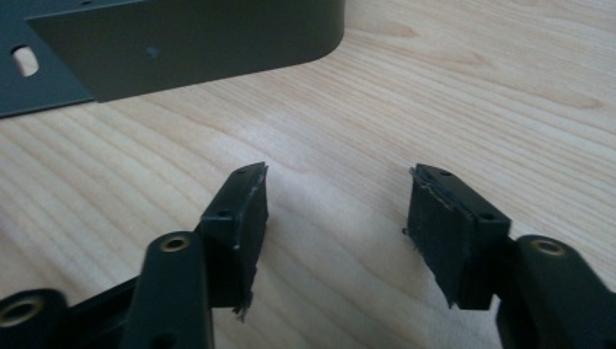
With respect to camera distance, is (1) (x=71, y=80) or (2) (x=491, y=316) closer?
(2) (x=491, y=316)

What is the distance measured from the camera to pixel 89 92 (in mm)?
130

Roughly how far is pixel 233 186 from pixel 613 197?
13.3cm

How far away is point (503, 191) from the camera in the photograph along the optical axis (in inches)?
4.51

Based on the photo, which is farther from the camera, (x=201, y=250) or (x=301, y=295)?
(x=301, y=295)

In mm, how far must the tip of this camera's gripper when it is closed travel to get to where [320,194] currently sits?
5

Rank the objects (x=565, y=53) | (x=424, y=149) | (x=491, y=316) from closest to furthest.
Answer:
(x=491, y=316) < (x=424, y=149) < (x=565, y=53)

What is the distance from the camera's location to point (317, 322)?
0.311 ft

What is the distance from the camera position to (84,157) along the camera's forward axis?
12.5 cm

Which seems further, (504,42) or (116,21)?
(504,42)

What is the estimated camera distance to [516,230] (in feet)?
0.351

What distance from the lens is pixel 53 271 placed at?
0.104 m

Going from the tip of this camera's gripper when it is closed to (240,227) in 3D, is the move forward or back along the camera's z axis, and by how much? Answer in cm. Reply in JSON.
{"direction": "back", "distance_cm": 4.4}

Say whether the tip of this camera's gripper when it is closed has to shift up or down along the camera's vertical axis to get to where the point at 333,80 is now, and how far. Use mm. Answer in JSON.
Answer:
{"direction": "up", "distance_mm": 49}

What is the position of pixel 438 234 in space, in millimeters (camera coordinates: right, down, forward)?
(32, 15, 78)

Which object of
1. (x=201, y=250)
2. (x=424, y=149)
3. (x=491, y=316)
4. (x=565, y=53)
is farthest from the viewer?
(x=565, y=53)

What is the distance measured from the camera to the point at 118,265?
0.342 feet

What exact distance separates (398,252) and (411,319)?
20 millimetres

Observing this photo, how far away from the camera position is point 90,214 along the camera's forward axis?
0.113 meters

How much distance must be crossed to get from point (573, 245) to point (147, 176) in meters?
0.152

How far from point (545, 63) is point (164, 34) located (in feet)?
0.543

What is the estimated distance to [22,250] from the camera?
0.107 metres

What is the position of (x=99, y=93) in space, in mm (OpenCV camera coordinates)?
(-88, -34, 132)

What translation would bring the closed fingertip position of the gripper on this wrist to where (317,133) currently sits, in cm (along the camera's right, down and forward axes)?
(-0.5, -2.3, 1.6)

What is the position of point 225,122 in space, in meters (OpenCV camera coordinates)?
(-0.034, -0.021, 0.132)

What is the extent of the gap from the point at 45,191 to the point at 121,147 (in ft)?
0.100

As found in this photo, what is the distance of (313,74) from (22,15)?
6.28 inches
